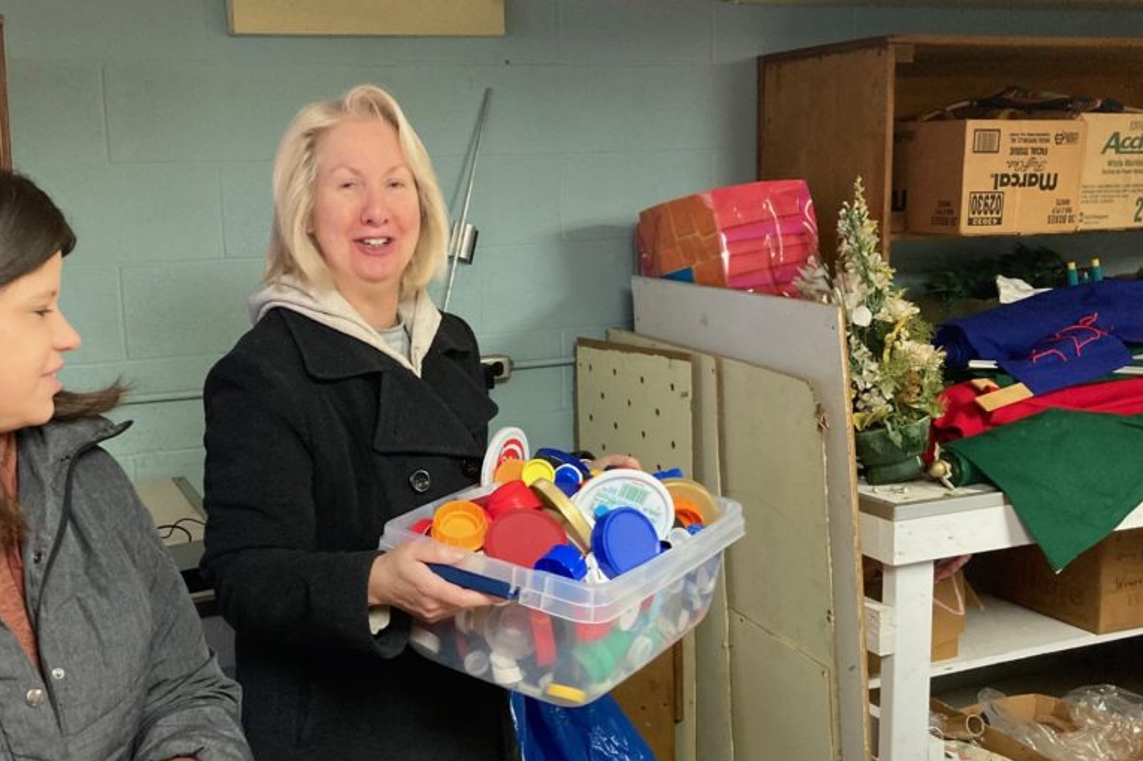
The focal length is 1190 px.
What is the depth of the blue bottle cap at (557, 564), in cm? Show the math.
Endpoints: (533, 566), (587, 567)
Actual size ≈ 5.8 cm
Size in the image = √((587 − 533)² + (567 − 566)²) = 54 px
Depth = focal length × actual size ÷ size in the image = 1190 × 5.8 ÷ 54 = 127.8 cm
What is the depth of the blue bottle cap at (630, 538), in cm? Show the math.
Endpoints: (592, 554), (652, 524)
Actual size ≈ 7.3 cm
Size in the image = √((652 − 592)² + (554 − 524)²) = 67 px
Depth = focal length × actual size ÷ size in the image = 1190 × 7.3 ÷ 67 = 129.7 cm
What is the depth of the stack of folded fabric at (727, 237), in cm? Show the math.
Endpoints: (635, 245), (818, 235)
Actual size ≈ 37.4 cm
Size in the image = √((818 − 635)² + (245 − 235)²) = 183 px
Depth = focal length × actual size ÷ size in the image = 1190 × 37.4 ÷ 183 = 243.2 cm
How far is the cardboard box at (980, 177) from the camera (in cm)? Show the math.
Endpoints: (898, 177), (1081, 177)
Actual size ≈ 38.7 cm
Size in the image = 1081 − 898 = 183 px
Depth = focal length × actual size ÷ size in the image = 1190 × 38.7 ÷ 183 = 251.7 cm
